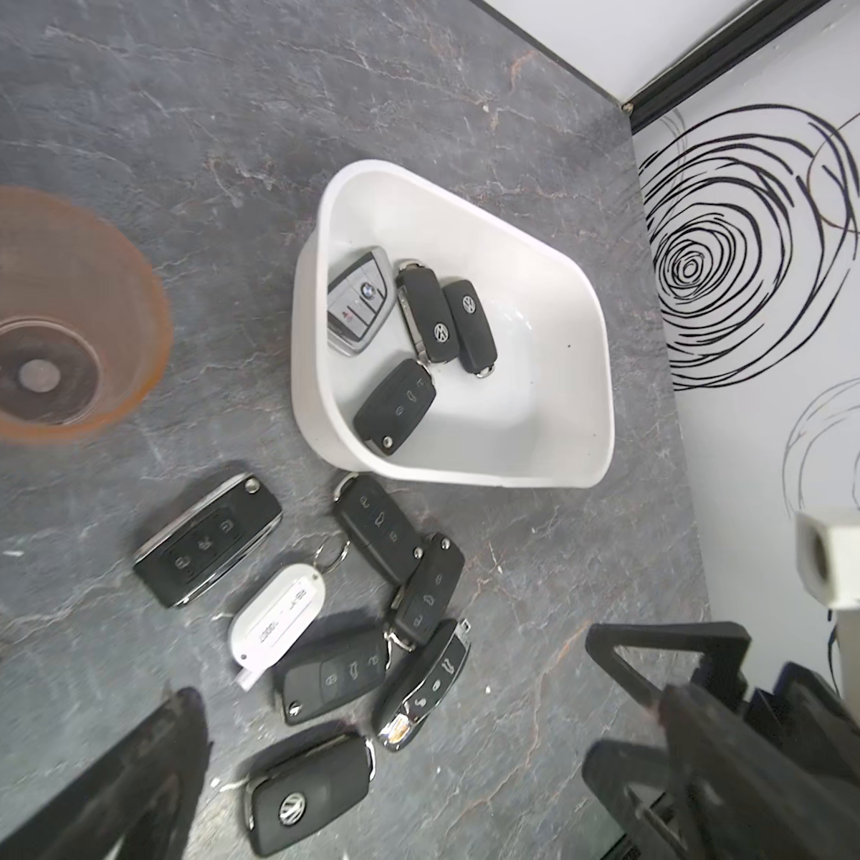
Question: Shift needed to aim at the orange cup seen at (11, 312), excluding any forward motion, in inches?
Answer: left: 6.9, up: 1.6

Question: How far does the hand need to go straight ahead to be even with the orange cup seen at (11, 312), in inches? Just the number.
Answer: 5.4

